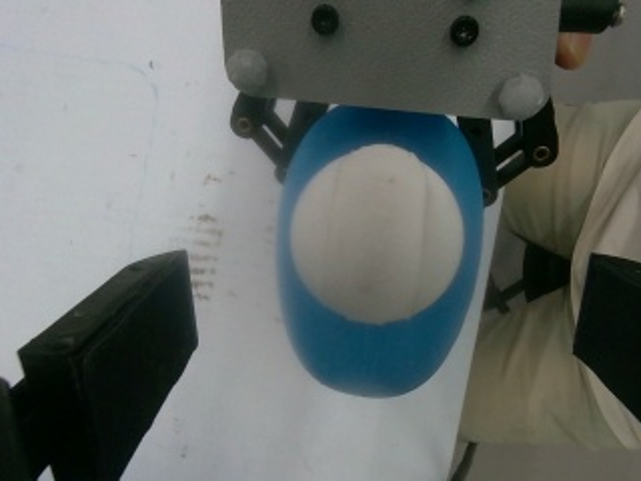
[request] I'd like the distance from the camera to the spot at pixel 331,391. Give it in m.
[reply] The spot at pixel 331,391 sits about 0.364 m away.
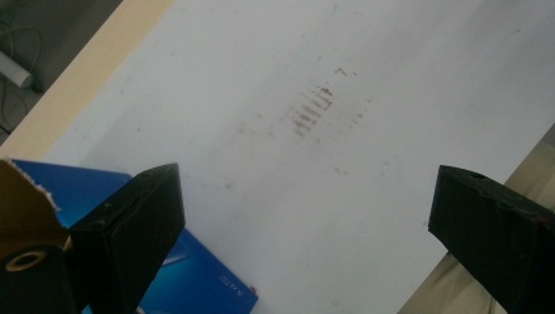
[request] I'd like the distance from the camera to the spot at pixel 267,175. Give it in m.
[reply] The spot at pixel 267,175 sits about 0.372 m away.
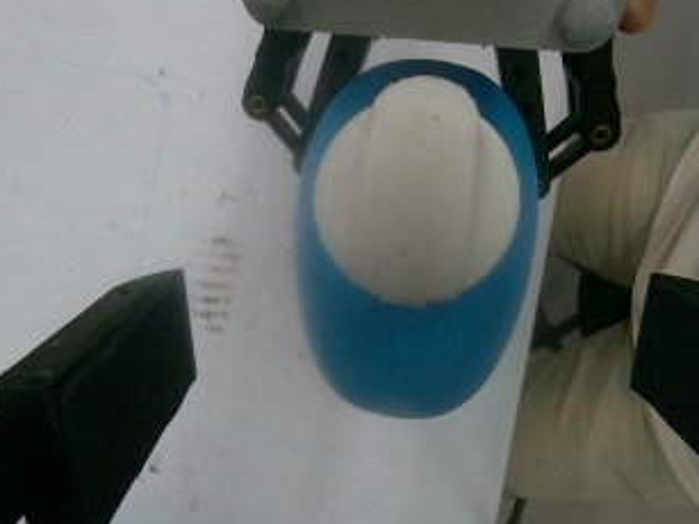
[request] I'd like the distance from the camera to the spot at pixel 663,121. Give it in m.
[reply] The spot at pixel 663,121 sits about 0.467 m away.
